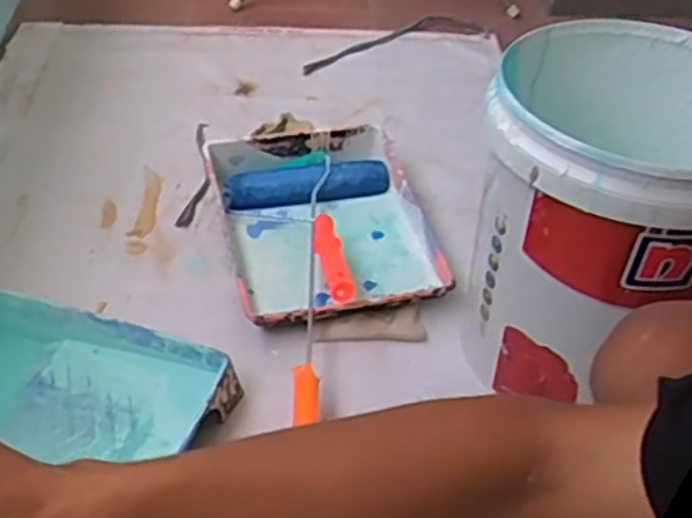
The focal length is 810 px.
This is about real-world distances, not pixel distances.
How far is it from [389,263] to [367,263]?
0.029 metres

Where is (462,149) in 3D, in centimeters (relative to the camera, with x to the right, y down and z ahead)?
(18.0, -16.9, 125.8)

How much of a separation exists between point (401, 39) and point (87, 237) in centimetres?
72.2

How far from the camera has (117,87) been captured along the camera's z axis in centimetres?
135.8

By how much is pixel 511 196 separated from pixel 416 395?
0.948 ft

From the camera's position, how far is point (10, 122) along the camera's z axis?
4.133 feet

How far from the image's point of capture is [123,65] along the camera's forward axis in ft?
4.638

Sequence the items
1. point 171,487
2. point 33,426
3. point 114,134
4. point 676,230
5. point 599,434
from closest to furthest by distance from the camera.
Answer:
point 171,487 → point 599,434 → point 676,230 → point 33,426 → point 114,134

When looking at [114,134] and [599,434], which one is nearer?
[599,434]

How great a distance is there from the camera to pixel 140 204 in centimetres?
115.0

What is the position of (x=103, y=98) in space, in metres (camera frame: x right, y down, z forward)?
(-0.399, -0.265, 1.344)

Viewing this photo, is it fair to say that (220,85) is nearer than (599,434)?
No

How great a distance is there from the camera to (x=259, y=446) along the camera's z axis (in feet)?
1.225

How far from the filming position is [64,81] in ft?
4.494

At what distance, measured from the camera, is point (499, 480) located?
37.7cm

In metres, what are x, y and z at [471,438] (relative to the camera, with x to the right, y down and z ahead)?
(0.060, 0.086, 0.382)

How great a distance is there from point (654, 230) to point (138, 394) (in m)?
0.542

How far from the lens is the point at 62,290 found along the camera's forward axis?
1.017 m

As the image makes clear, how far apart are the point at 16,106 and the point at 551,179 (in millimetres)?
932

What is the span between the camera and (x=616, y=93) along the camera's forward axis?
863mm

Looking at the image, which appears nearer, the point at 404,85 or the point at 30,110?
the point at 30,110

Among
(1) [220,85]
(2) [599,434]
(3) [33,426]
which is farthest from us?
(1) [220,85]

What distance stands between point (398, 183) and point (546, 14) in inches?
27.76
